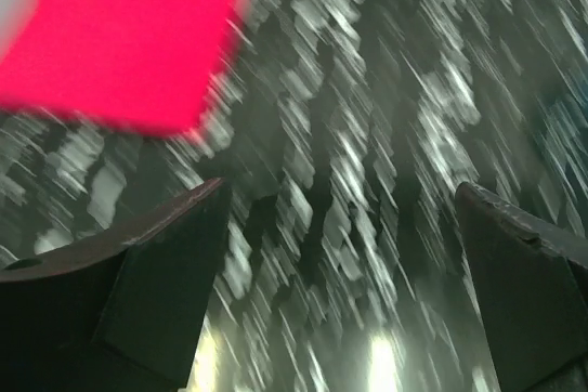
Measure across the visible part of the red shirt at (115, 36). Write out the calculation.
Real size ≈ 24.5 cm
Opposite edges: (27, 22), (228, 56)
Size in pixels = √((228 - 27)² + (56 - 22)²) = 204 px
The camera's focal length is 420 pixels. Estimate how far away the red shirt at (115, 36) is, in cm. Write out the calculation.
Distance = focal length × real size / size in pixels = 420 × 24.5 / 204 = 50.4 cm
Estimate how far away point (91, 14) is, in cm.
51.2
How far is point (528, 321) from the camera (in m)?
0.09
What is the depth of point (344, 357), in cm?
39.3
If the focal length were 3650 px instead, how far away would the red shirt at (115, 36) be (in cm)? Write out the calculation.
Distance = focal length × real size / size in pixels = 3650 × 24.5 / 204 = 438.4 cm
